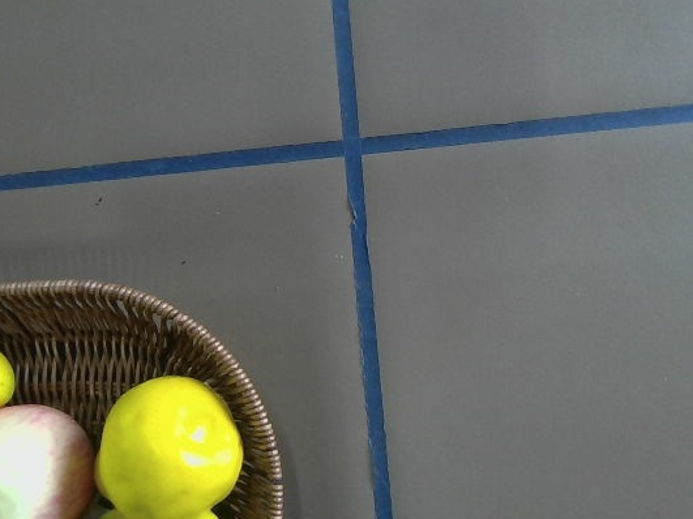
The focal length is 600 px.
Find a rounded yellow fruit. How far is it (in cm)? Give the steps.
Position in the image: (171, 446)
Edge pixels: (124, 395), (209, 509)
Size in the image = sqrt((209 - 124)^2 + (509 - 395)^2) = 142 px
Physical size ≈ 7.3 cm
Depth = focal length * physical size / size in the image = 600 * 7.3 / 142 = 30.8 cm
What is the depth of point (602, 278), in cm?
35.6
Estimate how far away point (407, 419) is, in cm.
36.5
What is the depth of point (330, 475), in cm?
36.7
